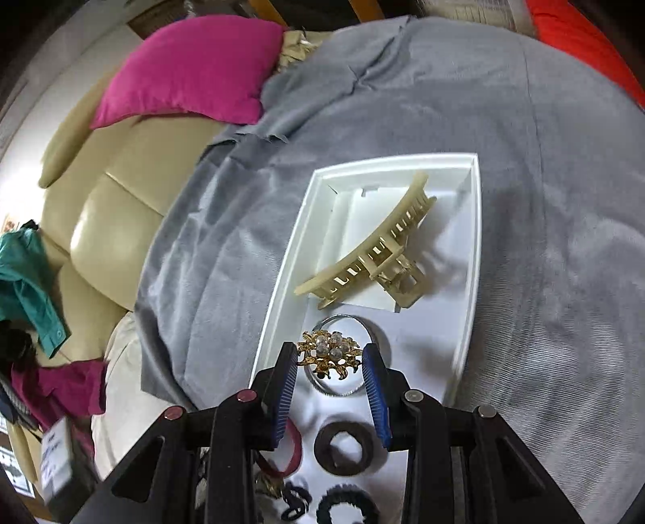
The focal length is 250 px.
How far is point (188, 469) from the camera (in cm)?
4.9
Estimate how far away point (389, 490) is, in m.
0.124
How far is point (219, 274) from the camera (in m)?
0.287
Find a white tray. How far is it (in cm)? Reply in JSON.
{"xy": [424, 341], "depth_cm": 15.1}
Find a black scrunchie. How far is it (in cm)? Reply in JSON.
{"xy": [357, 430], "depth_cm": 14.7}
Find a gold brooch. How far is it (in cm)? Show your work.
Location: (327, 350)
Edge pixels: (327, 377), (330, 333)
Apparent span = √((330 - 327)² + (377 - 333)²) = 44 px
True span ≈ 2.3 cm
Distance = focal length · true span / apparent span = 250 · 2.3 / 44 = 13.1 cm
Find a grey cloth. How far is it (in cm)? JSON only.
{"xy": [487, 102], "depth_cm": 20.9}
